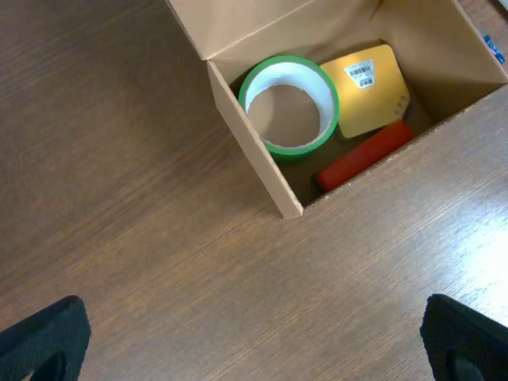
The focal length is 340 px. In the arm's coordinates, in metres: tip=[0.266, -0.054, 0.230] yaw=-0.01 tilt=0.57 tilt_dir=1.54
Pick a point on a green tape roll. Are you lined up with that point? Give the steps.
Green tape roll: pixel (291, 70)
Where the gripper would land: (254, 253)
Error right in the image ≈ 0.031 m
Error up in the image ≈ 0.169 m
Image right, in the arm's axes = (cos(yaw), sin(yaw)) = (cos(-0.01), sin(-0.01)) = (1.000, -0.010)
Image up, in the arm's axes = (-sin(yaw), cos(yaw)) = (0.010, 1.000)
Move = error right · image right + error up · image up = 0.031 · (1.000, -0.010) + 0.169 · (0.010, 1.000) = (0.033, 0.169) m
New position = tip + move = (0.266, -0.054) + (0.033, 0.169) = (0.299, 0.115) m
Length of the move = √(0.033² + 0.169²) = 0.172 m
Lined up (within 0.02 m)? 0.172 ≥ 0.02, so no
